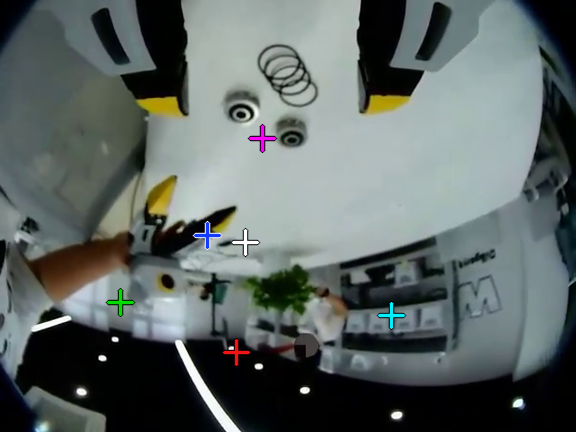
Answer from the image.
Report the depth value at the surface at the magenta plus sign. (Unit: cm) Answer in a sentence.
The distance from the camera to the surface at the magenta plus sign comes out to 27.4 cm.
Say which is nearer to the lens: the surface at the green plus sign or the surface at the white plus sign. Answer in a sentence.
Between the surface at the green plus sign and the surface at the white plus sign, the one that comes first in depth is the surface at the white plus sign.
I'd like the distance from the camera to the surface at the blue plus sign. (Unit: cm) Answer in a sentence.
From the lens, the surface at the blue plus sign is about 27.9 cm away.
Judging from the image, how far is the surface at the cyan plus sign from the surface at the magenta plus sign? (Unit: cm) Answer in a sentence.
Going straight from the surface at the cyan plus sign to the surface at the magenta plus sign covers 238.9 cm.
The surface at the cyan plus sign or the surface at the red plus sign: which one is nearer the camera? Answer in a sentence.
Weighing the surface at the cyan plus sign against the surface at the red plus sign for camera distance, the nearer is the surface at the cyan plus sign.
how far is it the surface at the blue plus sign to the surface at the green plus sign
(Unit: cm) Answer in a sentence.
The segment joining the surface at the blue plus sign and the surface at the green plus sign has a length of 533.9 cm.
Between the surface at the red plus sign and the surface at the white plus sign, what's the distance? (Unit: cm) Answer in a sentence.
The straight-line distance between the surface at the red plus sign and the surface at the white plus sign is 534.4 cm.
